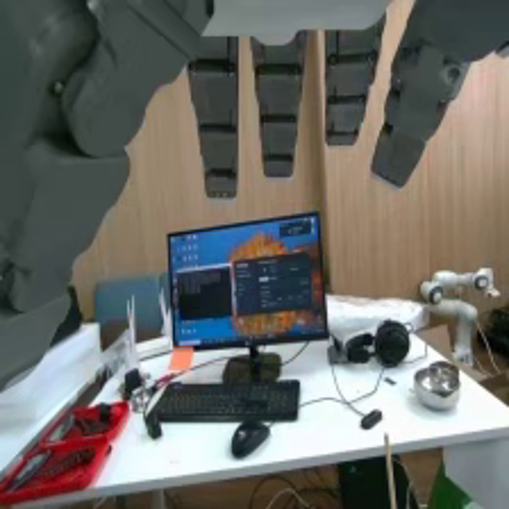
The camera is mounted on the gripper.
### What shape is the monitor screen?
Rectangular

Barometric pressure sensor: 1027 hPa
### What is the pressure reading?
The pressure sensor reads 1027 hPa.

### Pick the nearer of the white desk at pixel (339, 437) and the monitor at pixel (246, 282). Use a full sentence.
Measured from the camera, the closer of the white desk at pixel (339, 437) and the monitor at pixel (246, 282) is the white desk.

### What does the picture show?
A dark robotic hand reaches over a cluttered white desk with a computer on it.

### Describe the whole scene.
A white desk stands in front of wood-panelled walls, holding a monitor, a black keyboard and mouse, headphones, a shiny metal bowl and a red tray of small items. Dark grey robotic fingers hang into view from the top, with more of the gripper along the left side. A white robot arm is visible in the background on the right.

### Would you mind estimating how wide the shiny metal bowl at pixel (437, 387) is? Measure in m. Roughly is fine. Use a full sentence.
Edge to edge, the shiny metal bowl at pixel (437, 387) spans 0.11 metres.

